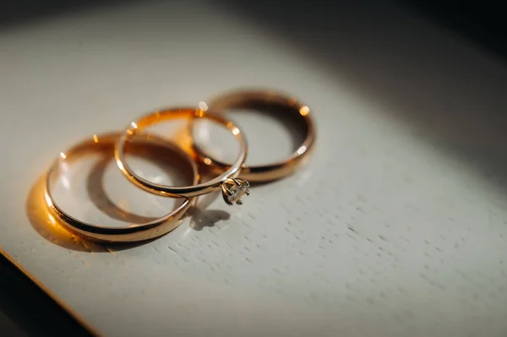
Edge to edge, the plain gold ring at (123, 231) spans 2 cm.
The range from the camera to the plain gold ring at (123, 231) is 11 cm.
